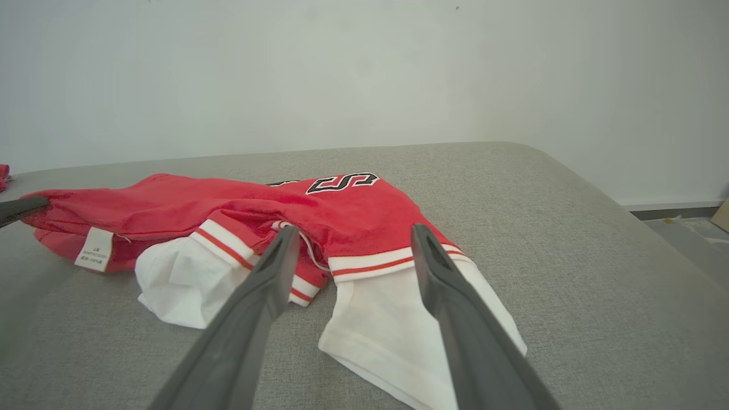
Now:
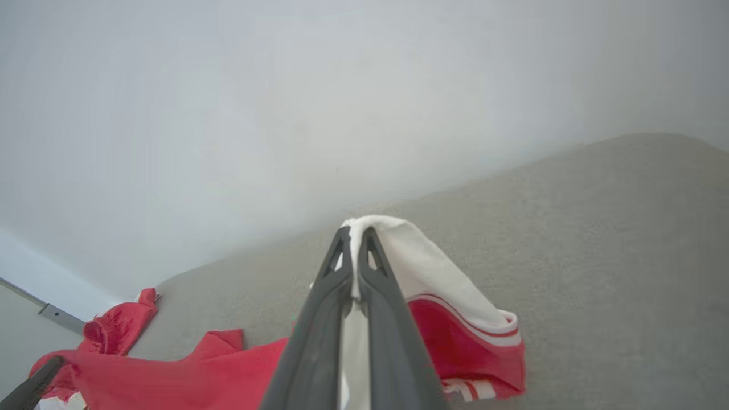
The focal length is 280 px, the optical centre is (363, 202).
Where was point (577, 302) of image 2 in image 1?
[459, 192]
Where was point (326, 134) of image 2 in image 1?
[274, 61]
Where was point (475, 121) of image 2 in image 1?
[404, 95]
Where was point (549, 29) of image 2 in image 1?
[472, 38]
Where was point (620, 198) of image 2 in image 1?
[495, 154]
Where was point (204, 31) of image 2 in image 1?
out of view
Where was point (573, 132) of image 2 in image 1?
[471, 129]
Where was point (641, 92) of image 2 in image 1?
[520, 112]
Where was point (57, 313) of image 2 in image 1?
out of view
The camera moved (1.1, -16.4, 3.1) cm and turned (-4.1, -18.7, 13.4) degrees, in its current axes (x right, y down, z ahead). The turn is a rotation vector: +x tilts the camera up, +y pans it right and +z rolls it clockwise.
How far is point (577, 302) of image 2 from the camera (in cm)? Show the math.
Match in image 1: (459, 192)
Lens distortion: small
Without the rotation = (459, 192) rotated by (4.1, 18.7, -13.4) degrees = (570, 129)
Disparity in y = 129 - 302 = -173 px
Pixels from centre = 129 - 202 = -73 px
Depth = (focal length × move down - pixels from centre × move ahead) / disparity = (280 × (-16.4) - (-73) × 3.1) / (-173) = (-4592 - (-226.3)) / (-173) = -4365.7 / (-173) = 25.2 cm
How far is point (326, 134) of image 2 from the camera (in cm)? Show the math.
Match in image 1: (274, 61)
Lens distortion: small
Without the rotation = (274, 61) rotated by (4.1, 18.7, -13.4) degrees = (335, 59)
Disparity in y = 59 - 134 = -75 px
Pixels from centre = 59 - 202 = -143 px
Depth = (focal length × move down - pixels from centre × move ahead) / disparity = (280 × (-16.4) - (-143) × 3.1) / (-75) = (-4592 - (-443.3)) / (-75) = -4148.7 / (-75) = 55.3 cm
